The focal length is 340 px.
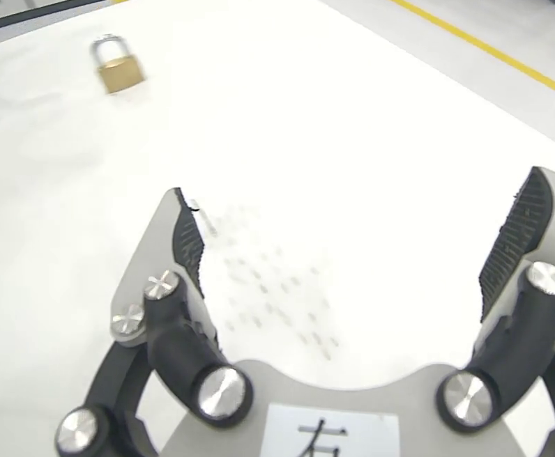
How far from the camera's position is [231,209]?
312 millimetres

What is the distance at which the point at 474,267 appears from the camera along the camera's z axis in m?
0.270

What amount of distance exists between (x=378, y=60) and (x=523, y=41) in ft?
6.770

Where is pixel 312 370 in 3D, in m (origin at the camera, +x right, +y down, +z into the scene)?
(0.027, 0.098, 0.246)

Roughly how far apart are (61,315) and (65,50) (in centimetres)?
36.4

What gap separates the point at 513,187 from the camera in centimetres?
30.6

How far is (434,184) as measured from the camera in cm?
31.3

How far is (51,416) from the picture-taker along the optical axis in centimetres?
24.8

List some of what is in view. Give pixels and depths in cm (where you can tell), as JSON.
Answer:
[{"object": "small brass padlock", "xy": [120, 65], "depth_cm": 37.7}, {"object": "small silver key", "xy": [203, 218]}]

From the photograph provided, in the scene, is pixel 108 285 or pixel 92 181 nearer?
pixel 108 285

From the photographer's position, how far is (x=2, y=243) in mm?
312

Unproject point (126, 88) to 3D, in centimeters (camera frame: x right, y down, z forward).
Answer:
(-17.7, -16.5, 39.9)

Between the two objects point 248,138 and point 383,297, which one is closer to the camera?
point 383,297

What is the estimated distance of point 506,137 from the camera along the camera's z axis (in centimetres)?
33.9

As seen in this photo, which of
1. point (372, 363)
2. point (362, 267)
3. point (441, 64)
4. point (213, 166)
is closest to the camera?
point (372, 363)

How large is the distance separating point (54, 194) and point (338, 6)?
2.113 meters

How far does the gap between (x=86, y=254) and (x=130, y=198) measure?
5.9 cm

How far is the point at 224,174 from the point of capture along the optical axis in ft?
1.088
